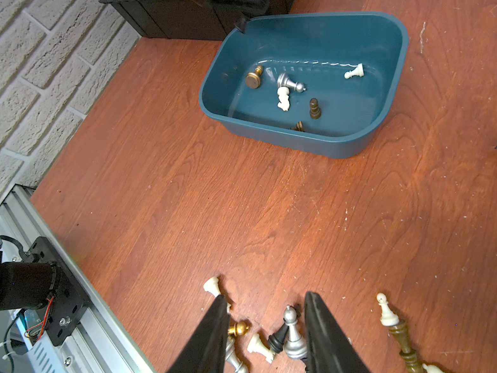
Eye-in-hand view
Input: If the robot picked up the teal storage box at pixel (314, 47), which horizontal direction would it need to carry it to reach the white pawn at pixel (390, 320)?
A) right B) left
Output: A
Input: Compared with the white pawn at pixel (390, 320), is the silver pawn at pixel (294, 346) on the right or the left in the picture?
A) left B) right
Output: A
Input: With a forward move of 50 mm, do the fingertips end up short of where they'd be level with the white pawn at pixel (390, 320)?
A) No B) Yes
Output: B
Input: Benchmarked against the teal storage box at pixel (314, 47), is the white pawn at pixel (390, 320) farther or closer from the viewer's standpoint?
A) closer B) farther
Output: A
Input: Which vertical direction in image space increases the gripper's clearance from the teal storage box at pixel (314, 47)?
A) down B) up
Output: A
